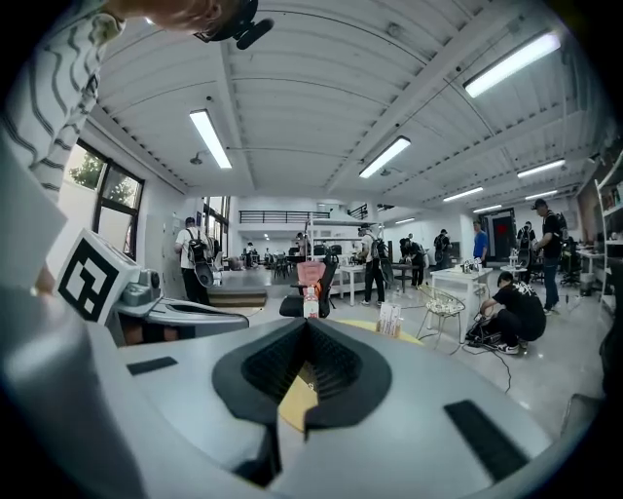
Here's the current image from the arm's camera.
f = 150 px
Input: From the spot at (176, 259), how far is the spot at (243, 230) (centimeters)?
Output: around 230.5 centimeters
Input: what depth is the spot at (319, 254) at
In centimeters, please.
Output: around 336.4 centimeters
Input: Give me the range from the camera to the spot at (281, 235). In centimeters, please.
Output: around 480.2 centimeters
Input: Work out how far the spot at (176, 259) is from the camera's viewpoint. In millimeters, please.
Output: around 2424 millimeters
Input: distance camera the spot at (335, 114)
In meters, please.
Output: around 1.585 meters
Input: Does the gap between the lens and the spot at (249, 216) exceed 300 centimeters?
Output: yes
